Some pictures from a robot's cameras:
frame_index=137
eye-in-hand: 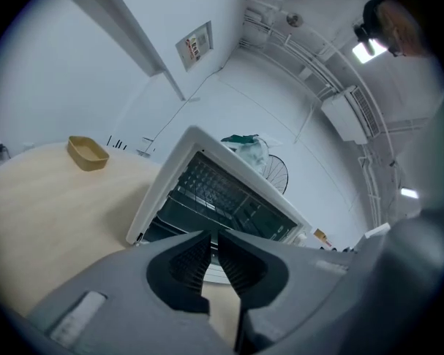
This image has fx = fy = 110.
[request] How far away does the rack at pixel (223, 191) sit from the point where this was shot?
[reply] 0.45 metres.
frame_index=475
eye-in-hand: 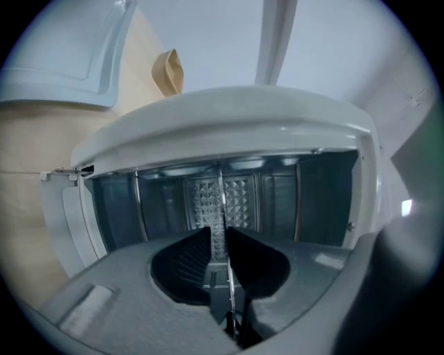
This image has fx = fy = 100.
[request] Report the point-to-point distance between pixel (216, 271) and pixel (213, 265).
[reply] 0.02 metres.
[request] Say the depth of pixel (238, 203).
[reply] 0.28 metres.
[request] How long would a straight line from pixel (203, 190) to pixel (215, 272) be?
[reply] 0.27 metres.
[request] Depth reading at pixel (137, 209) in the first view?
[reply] 0.26 metres.
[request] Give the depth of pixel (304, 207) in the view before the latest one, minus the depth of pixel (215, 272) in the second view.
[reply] 1.55 metres.
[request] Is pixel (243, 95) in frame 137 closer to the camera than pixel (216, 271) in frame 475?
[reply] Nope.
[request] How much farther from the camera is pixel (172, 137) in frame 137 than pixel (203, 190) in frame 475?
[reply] 1.22 metres.
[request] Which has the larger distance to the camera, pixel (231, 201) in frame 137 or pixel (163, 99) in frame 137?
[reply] Pixel (163, 99) in frame 137.
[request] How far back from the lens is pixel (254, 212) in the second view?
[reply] 0.28 metres.
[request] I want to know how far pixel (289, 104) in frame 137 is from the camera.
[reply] 1.54 metres.
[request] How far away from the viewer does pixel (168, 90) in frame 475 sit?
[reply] 0.23 metres.
